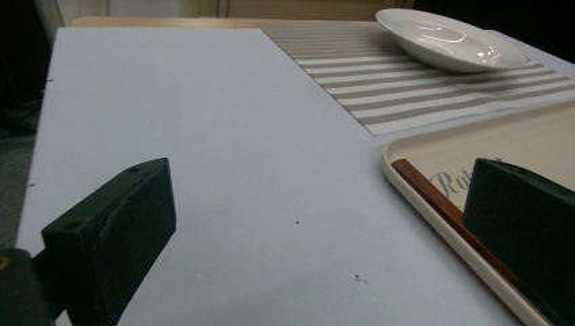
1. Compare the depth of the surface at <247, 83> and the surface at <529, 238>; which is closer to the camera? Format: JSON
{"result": "surface at <529, 238>"}
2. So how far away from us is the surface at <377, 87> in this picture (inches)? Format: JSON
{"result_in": 13.2}
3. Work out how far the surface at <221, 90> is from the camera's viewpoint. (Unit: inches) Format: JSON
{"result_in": 10.9}
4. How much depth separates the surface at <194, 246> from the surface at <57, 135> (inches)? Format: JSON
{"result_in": 1.8}
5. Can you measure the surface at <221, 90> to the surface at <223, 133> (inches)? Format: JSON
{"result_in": 2.6}
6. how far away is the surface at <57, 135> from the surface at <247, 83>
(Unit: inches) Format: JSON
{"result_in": 6.4}
